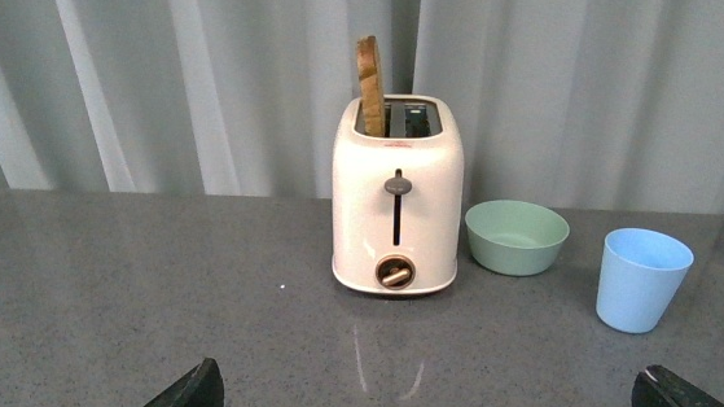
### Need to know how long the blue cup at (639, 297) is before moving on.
~10.6 cm.

